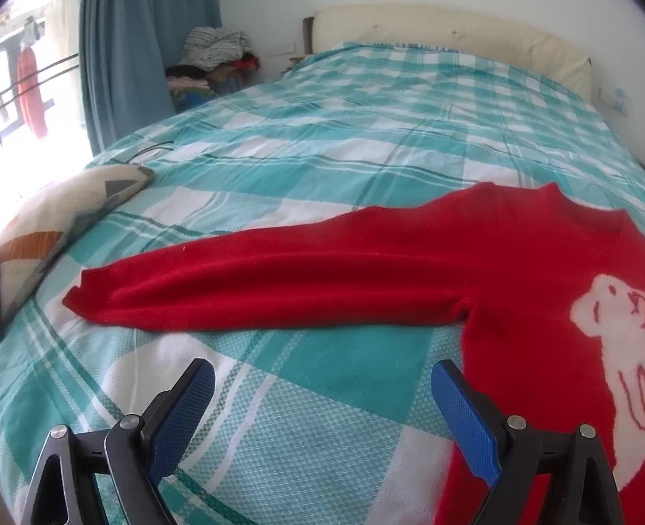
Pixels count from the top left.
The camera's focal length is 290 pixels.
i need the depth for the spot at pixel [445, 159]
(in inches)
Approx. 13.0 inches.
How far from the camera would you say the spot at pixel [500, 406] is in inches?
Approx. 4.4 inches.
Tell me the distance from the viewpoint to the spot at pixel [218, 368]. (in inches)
Approx. 6.0 inches.
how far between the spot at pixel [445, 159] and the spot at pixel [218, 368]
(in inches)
Approx. 13.6 inches.
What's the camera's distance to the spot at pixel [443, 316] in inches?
Approx. 6.3 inches.
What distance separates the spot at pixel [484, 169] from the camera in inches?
Approx. 12.2 inches.
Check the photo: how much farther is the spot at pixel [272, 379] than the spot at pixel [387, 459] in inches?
Approx. 1.4 inches.
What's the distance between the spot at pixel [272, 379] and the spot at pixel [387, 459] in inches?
Approx. 2.9 inches.
